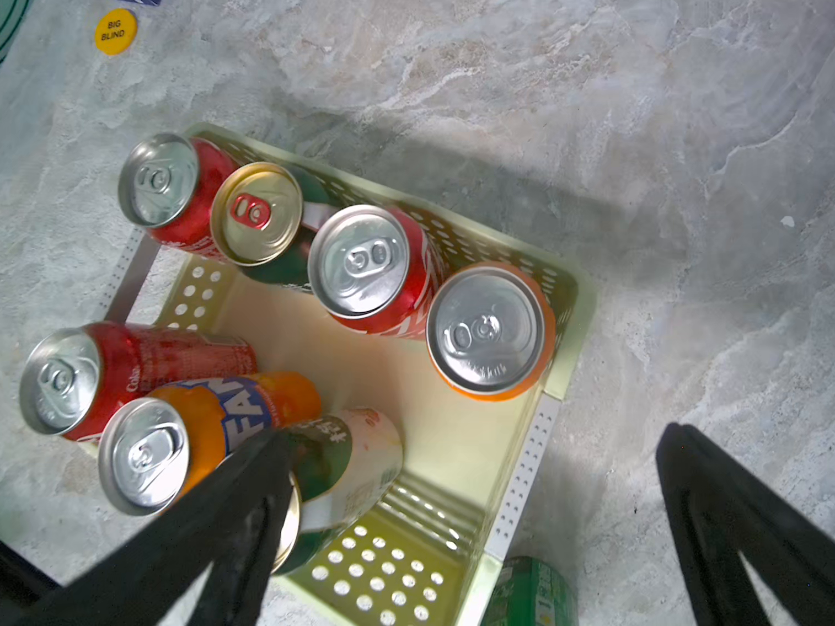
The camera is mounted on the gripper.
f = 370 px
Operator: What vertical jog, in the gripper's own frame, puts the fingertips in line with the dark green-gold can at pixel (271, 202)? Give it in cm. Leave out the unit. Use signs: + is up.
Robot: 3.9
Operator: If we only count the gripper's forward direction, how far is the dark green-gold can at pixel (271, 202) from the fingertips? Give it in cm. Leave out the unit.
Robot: 13.5
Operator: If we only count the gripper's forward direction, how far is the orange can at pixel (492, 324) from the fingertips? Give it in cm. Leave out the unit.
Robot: 8.7
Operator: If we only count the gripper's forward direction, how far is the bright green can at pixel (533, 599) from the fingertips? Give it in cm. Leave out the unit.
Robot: 6.3
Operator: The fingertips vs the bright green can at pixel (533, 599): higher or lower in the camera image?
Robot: higher
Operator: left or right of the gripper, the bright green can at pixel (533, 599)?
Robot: right
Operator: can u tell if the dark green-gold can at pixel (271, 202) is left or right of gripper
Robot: left
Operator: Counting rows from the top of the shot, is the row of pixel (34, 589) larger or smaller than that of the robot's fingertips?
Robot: larger
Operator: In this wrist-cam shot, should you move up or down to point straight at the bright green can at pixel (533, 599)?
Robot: down
